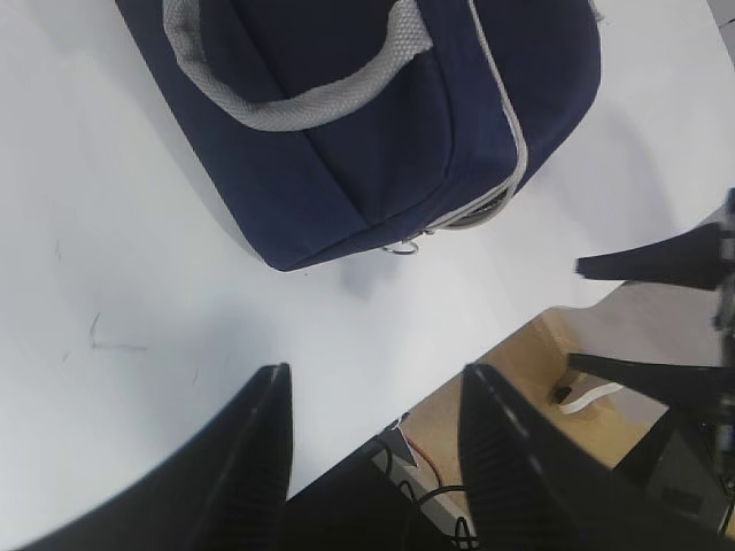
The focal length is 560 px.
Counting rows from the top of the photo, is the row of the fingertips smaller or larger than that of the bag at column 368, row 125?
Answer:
larger
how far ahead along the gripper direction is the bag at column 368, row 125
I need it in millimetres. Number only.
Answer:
126
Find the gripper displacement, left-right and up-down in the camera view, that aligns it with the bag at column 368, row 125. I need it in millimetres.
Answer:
left: 3, up: 41
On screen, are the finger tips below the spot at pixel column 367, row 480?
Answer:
no
